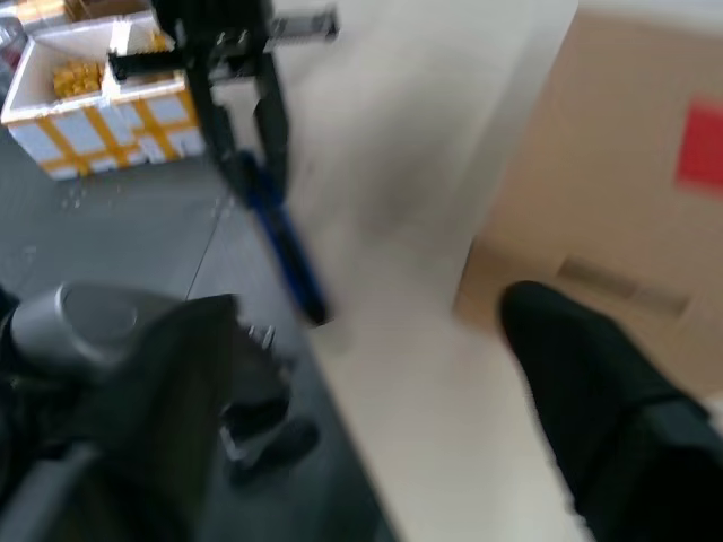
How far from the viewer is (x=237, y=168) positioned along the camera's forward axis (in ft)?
0.718

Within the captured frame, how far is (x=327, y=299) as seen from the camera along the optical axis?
199mm

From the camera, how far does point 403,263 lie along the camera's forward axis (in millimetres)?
205

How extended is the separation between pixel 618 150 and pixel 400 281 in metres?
0.098

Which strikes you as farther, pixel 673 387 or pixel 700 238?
pixel 700 238

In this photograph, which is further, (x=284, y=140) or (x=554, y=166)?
(x=284, y=140)

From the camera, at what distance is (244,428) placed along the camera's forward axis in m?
0.602

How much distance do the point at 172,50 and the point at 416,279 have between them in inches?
6.43

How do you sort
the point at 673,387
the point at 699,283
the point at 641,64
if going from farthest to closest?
the point at 641,64 → the point at 699,283 → the point at 673,387

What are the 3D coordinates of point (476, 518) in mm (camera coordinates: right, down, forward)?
(42, 85, 147)

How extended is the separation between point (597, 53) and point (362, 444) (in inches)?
7.45

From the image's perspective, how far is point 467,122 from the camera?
24.9cm

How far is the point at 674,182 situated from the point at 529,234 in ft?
0.179

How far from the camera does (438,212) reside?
0.218m

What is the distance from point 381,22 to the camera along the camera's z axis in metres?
0.308

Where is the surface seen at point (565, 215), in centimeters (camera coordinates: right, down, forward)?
(7.1, -1.7, 14.6)

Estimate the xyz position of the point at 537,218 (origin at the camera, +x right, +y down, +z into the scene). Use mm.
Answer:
(62, -16, 147)

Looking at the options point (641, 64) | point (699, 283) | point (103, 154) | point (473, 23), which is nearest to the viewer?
point (699, 283)

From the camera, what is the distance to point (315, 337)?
7.46 inches

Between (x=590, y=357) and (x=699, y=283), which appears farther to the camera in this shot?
(x=699, y=283)

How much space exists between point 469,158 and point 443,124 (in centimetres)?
2.9

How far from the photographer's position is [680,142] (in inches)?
6.12

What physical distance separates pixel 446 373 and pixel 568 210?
0.076 meters
